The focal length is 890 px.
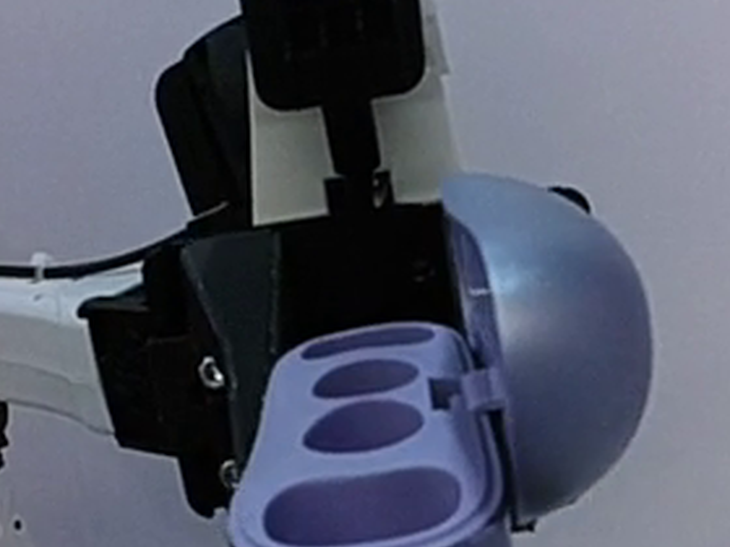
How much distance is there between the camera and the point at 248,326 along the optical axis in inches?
5.75

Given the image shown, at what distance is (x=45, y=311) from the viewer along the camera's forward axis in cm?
34.0

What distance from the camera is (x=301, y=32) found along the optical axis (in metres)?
0.171

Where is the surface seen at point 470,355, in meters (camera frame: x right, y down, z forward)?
(0.013, 0.010, 0.108)

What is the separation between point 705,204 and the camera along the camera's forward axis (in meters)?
0.622

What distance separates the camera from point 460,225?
8.6 centimetres

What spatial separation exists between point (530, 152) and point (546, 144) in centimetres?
1.3

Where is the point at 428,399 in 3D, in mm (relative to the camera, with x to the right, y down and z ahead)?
(7, 14, 95)

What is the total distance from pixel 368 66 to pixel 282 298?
0.160ft

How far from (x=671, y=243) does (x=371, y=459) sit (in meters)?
0.592

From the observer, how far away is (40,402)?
353 millimetres

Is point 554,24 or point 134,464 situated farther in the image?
point 134,464

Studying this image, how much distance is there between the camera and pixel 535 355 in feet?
0.238

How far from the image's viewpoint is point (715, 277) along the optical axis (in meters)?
0.633

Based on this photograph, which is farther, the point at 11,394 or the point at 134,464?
the point at 134,464

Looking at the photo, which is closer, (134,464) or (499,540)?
(499,540)

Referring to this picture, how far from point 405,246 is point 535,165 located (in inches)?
18.26

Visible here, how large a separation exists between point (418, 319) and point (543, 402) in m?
0.105

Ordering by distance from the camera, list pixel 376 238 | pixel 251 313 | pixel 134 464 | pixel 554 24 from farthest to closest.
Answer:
pixel 134 464 → pixel 554 24 → pixel 376 238 → pixel 251 313

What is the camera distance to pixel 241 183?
0.268 meters

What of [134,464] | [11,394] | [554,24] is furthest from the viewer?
[134,464]

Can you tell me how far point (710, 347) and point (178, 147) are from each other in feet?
1.608

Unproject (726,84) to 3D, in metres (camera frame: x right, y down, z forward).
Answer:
(0.262, -0.138, 0.601)
